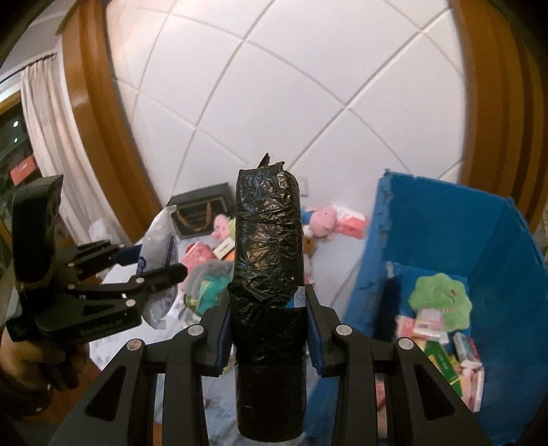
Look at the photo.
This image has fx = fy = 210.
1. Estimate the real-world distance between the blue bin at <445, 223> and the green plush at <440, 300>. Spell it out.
twenty-one centimetres
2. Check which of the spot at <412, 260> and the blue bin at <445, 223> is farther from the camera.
the spot at <412, 260>
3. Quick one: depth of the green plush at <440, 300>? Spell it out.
forty-one centimetres
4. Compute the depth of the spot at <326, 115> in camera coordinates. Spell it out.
fifty-two centimetres
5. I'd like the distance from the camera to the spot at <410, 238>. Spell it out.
forty-seven centimetres
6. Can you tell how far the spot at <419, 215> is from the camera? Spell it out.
forty-two centimetres
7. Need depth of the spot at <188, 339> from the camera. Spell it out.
seven centimetres
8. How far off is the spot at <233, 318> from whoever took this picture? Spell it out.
ten centimetres
